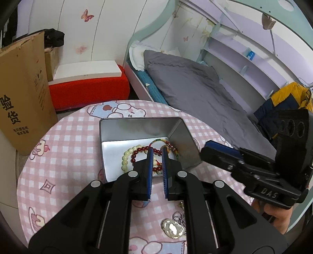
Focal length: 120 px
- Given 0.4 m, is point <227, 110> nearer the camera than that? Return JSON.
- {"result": false}
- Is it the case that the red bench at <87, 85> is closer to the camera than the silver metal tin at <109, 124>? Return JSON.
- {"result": false}
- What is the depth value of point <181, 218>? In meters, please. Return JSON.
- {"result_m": 0.15}
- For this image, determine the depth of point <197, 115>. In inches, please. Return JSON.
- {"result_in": 29}
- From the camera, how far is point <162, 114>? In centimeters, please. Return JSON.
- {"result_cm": 31}
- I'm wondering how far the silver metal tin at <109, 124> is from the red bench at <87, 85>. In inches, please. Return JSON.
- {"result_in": 35}
